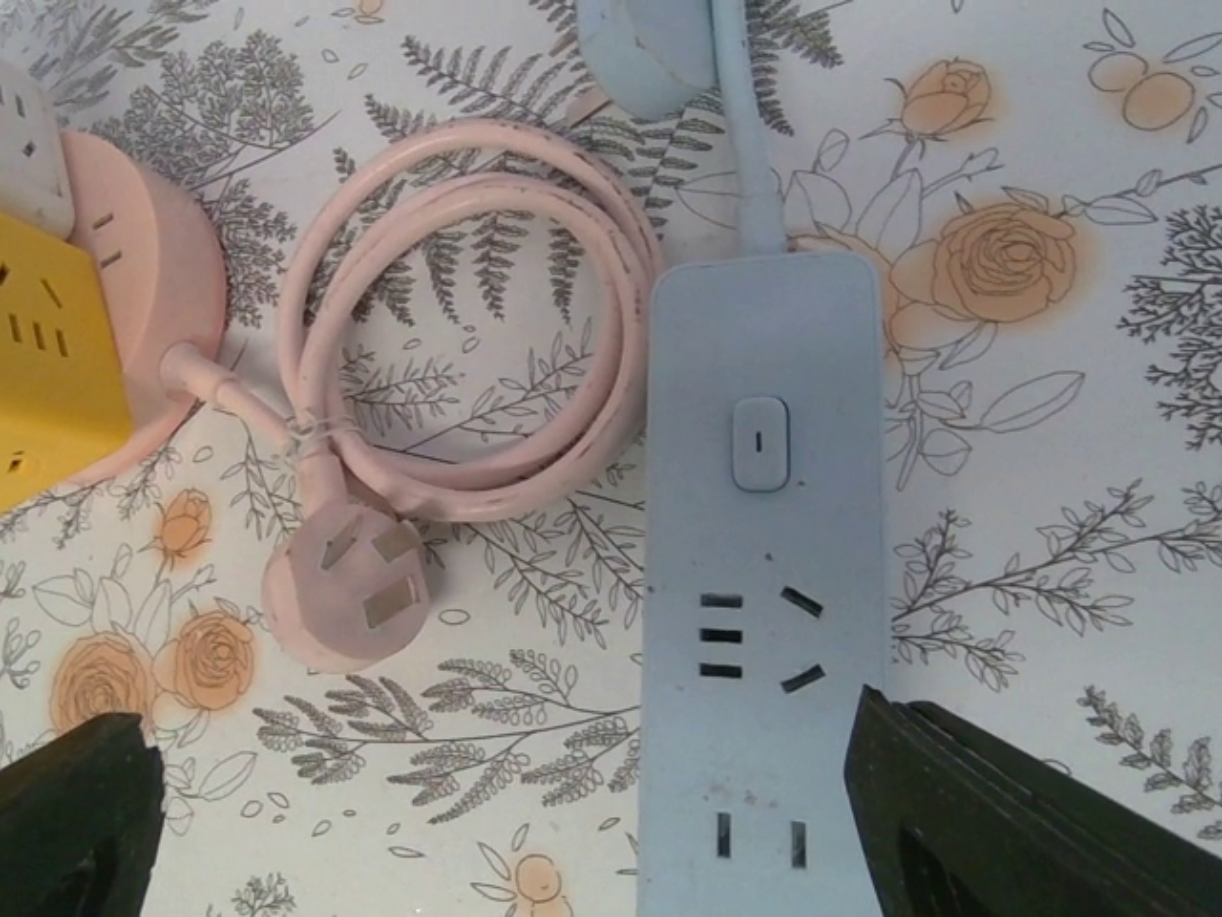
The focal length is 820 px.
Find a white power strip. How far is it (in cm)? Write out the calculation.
Location: (766, 631)
Edges: (650, 583), (883, 588)
Size in pixels = √((883 − 650)² + (588 − 583)²) = 233 px
True size ≈ 4.1 cm
Depth = focal length × true size / size in pixels = 820 × 4.1 / 233 = 14.4 cm
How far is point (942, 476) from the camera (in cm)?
16.8
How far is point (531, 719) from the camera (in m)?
0.19
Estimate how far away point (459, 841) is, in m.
0.19
